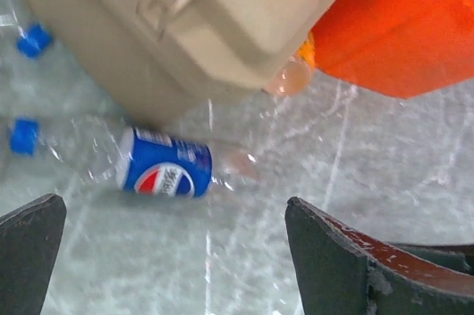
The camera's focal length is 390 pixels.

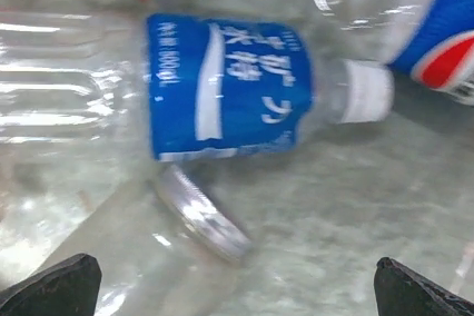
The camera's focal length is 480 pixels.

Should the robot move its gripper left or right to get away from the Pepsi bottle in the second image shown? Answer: Left.
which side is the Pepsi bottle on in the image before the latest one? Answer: Left.
